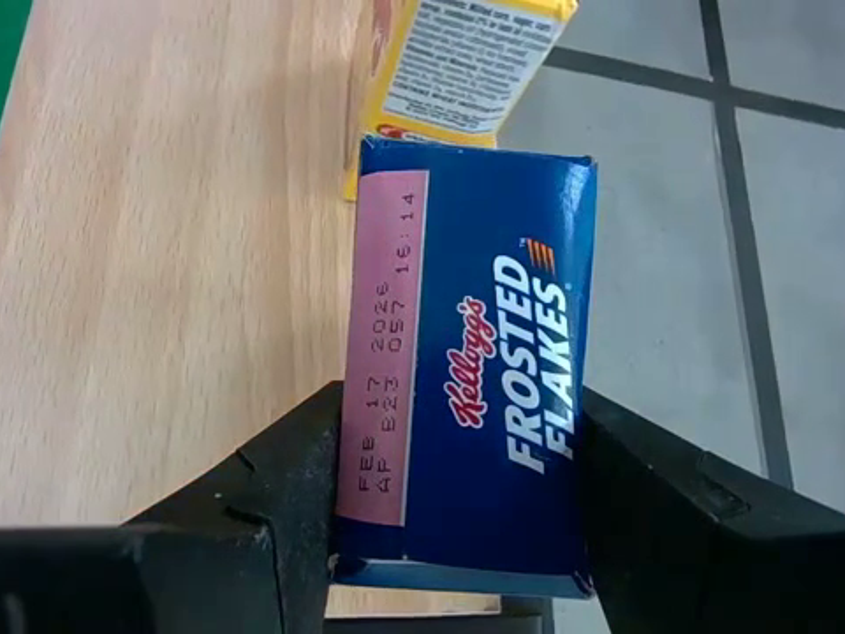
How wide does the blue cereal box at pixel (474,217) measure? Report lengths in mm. 37 mm.
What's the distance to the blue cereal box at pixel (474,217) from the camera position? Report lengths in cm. 9.4 cm.
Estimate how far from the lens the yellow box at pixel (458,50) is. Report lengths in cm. 14.4 cm.
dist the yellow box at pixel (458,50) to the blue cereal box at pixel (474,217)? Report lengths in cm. 7.1 cm.
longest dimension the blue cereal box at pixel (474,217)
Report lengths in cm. 6.9 cm.
